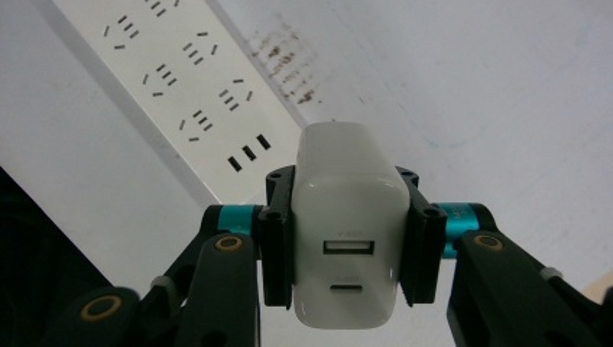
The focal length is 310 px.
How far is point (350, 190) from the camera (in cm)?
8.2
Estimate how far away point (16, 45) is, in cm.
24.4
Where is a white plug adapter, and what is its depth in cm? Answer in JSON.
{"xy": [350, 195], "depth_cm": 8.3}
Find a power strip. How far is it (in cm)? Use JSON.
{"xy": [162, 42], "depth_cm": 22.2}
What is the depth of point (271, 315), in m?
0.293
